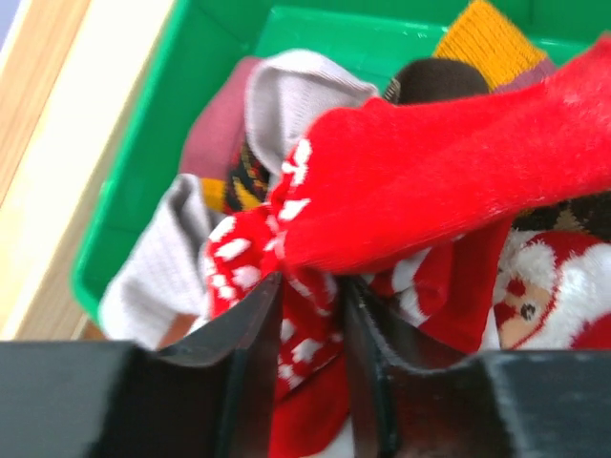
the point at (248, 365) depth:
7.0 cm
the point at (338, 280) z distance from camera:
12.3 cm
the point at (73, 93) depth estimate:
38.1 cm
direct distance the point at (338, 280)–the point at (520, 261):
5.7 cm
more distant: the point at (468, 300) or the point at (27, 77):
the point at (27, 77)
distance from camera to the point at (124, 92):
25.3 cm
